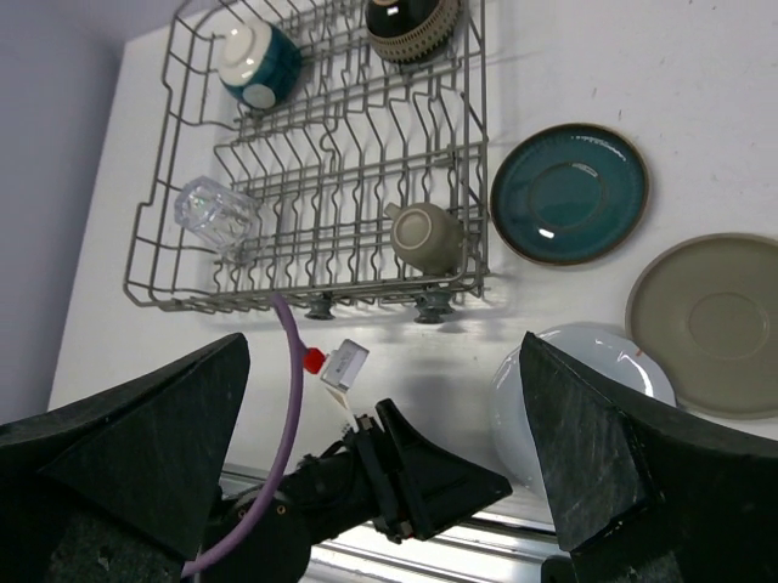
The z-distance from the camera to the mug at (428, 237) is 44 centimeters.
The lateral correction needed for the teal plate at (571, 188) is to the right.
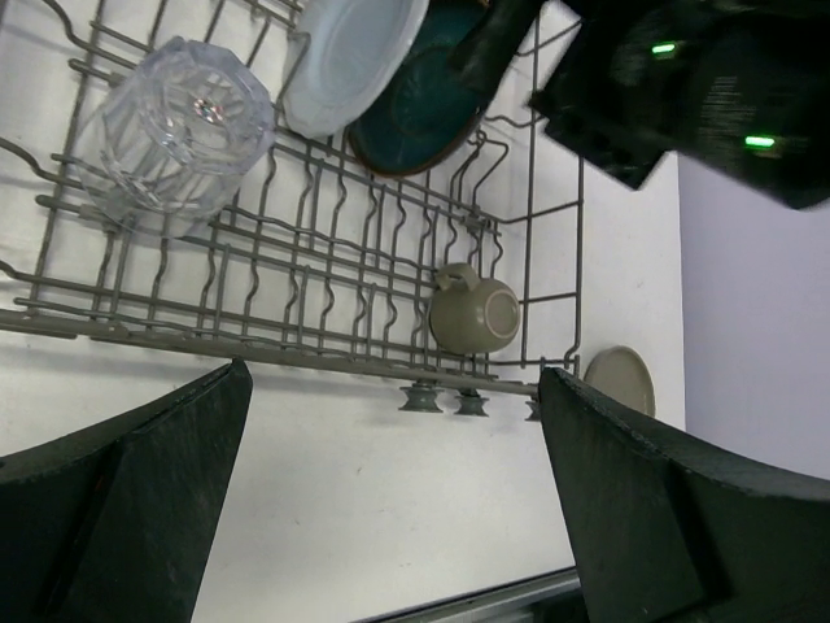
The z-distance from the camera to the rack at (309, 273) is 37 centimeters.
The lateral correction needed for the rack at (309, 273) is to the left.
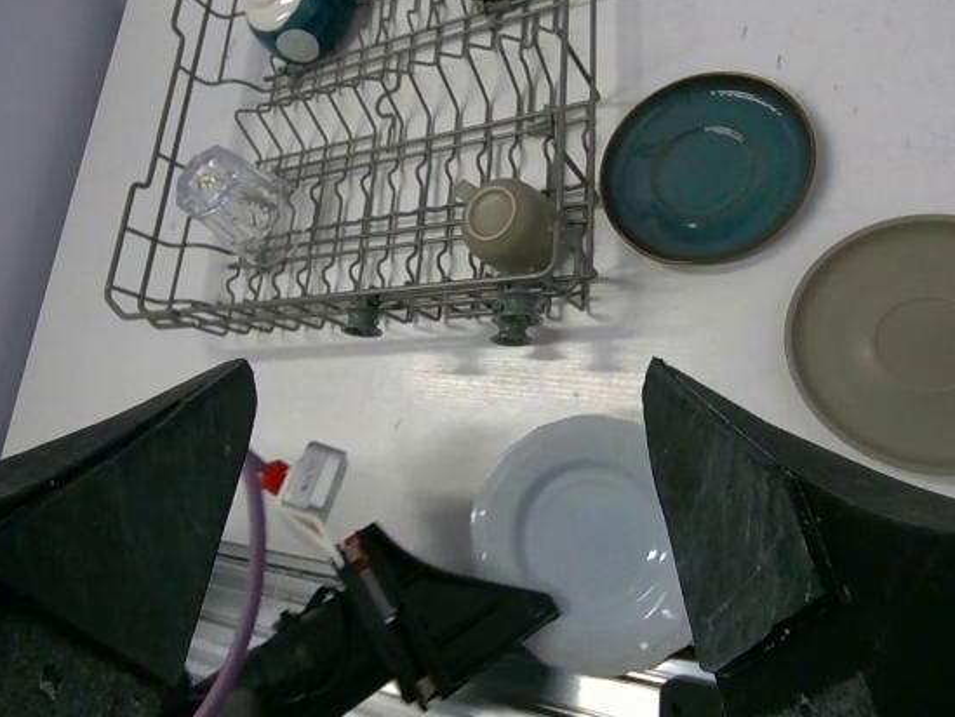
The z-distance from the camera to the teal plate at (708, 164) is 47 centimeters.
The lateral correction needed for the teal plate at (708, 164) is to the right.
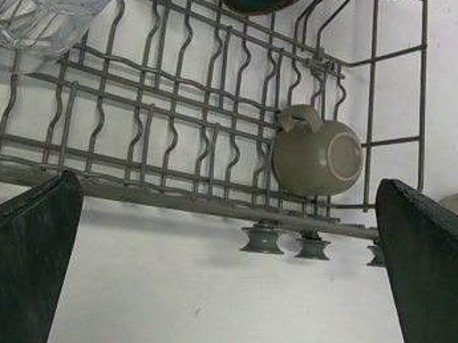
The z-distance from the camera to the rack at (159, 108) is 39 centimeters.
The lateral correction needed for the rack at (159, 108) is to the left.
